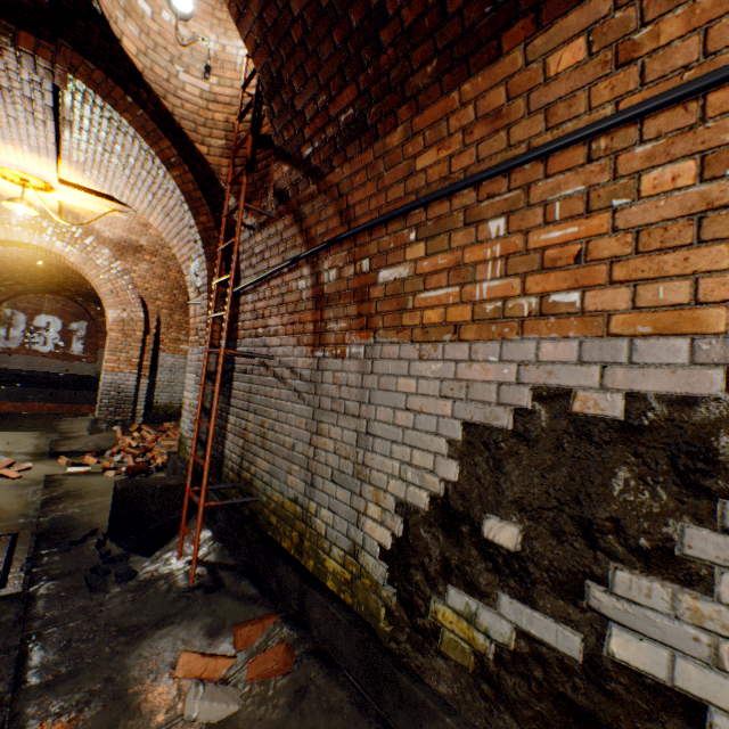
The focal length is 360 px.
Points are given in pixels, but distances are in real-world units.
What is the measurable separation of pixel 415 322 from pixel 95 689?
275 centimetres

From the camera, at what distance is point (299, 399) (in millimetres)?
2887

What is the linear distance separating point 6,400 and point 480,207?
2259 centimetres

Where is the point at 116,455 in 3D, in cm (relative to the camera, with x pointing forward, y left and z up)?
(740, 503, -184)

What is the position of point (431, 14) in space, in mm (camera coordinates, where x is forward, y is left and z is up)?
(1704, -312, 1638)

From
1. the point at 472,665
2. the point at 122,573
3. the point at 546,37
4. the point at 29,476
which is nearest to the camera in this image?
the point at 546,37

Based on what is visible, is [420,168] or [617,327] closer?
[617,327]

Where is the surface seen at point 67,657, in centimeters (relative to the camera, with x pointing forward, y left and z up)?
(227, 185, -182)

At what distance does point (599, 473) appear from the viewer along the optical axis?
1.26m

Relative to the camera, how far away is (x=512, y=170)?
1581 mm

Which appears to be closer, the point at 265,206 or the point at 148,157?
the point at 265,206

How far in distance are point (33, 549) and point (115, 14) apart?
5035 mm

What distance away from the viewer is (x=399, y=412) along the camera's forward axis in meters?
2.03

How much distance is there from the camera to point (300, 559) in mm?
2627

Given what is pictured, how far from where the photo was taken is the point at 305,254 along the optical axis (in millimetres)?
2805

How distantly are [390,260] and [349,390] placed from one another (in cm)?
86

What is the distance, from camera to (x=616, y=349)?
126 centimetres

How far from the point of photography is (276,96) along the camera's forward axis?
2.63m

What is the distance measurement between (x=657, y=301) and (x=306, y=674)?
239 centimetres

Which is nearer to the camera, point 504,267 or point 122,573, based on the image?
point 504,267

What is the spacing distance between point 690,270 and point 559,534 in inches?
38.6

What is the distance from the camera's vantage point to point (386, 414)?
6.90ft

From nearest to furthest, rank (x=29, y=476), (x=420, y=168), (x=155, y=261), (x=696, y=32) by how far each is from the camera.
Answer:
(x=696, y=32) → (x=420, y=168) → (x=29, y=476) → (x=155, y=261)
